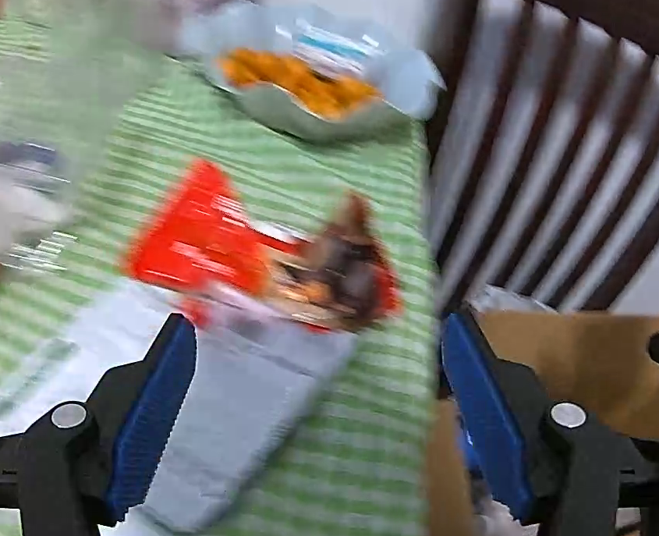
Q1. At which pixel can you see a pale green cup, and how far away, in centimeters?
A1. I can't see the pale green cup here.

